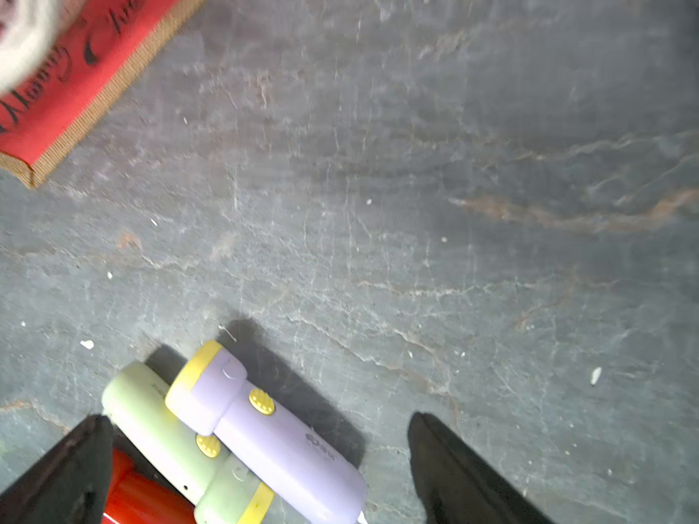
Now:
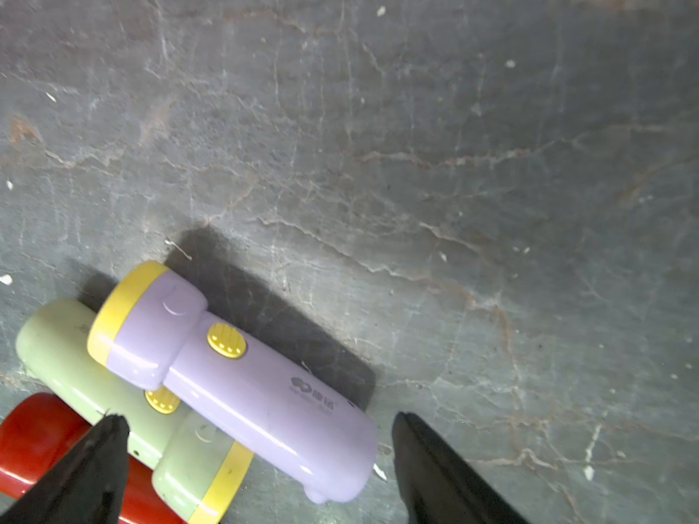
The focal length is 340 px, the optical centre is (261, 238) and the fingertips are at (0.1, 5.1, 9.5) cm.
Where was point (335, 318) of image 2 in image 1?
[337, 394]
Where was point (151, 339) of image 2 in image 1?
[212, 396]
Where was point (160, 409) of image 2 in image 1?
[207, 453]
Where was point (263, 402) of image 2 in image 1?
[285, 449]
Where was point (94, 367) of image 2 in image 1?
[162, 416]
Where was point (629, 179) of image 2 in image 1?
[519, 314]
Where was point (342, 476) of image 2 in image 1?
[339, 513]
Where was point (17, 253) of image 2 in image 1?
[103, 324]
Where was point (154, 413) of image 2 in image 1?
[202, 457]
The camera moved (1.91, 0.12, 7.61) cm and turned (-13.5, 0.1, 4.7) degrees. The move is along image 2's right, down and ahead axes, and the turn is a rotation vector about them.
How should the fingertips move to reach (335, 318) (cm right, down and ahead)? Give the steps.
Match in image 1: (337, 394)
Lens distortion: small, but non-square pixels can throw off triangulation
Estimated depth ≈ 15.2 cm
Right of the camera ≈ 3.3 cm
Down from the camera ≈ 3.3 cm
From the fingertips = (right, down, depth) - fingertips = (3.3, 3.3, 15.2) - (0.1, 5.1, 9.5) = (3.2, -1.8, 5.7) cm
Between the fingers? no
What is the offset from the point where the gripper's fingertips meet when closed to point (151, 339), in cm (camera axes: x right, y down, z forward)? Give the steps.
Match in image 1: (212, 396)
Lens distortion: small
With the camera's turn undone = (212, 396) rotated by (13.5, -0.1, -4.7) degrees = (224, 310)
Shift in x = 224 - 151 = 73 px
Pixels from centre = 224 - 261 = -37 px
Depth = (focal length × move right - pixels from centre × move ahead) / shift = (340 × 1.91 - (-37) × 7.61) / 73 = (649.4 - (-281.57)) / 73 = 930.97 / 73 = 12.8 cm
Right of the camera ≈ -4.1 cm
Down from the camera ≈ 3.5 cm
From the fingertips = (right, down, depth) - fingertips = (-4.1, 3.5, 12.8) - (0.1, 5.1, 9.5) = (-4.2, -1.6, 3.3) cm
Between the fingers? no
